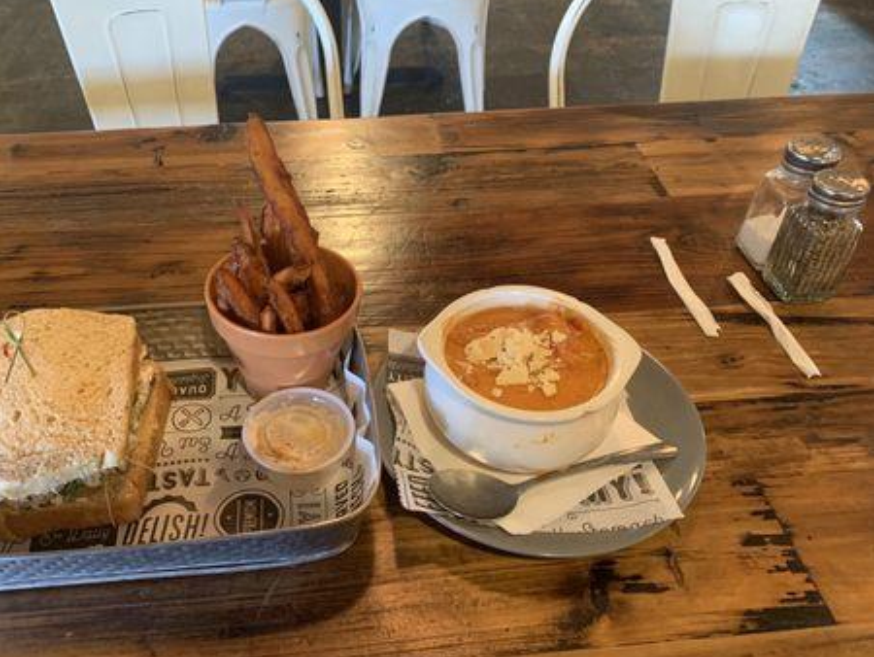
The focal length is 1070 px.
The overall length of the stainless steel spoon works out to 15.6 centimetres.
